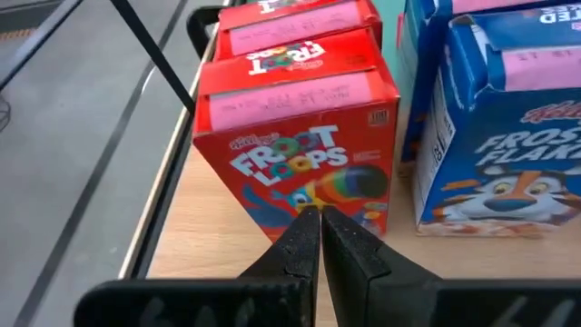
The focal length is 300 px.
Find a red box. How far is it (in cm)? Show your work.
Pixel: (265, 24)
Opposite edges: (219, 31), (379, 17)
Size in pixels = √((379 - 219)² + (31 - 17)²) = 161 px
True size ≈ 6.8 cm
Distance from the camera = focal length × true size / size in pixels = 300 × 6.8 / 161 = 12.7 cm
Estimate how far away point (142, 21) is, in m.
2.294
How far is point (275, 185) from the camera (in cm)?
13.0
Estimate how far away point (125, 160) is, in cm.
153.7
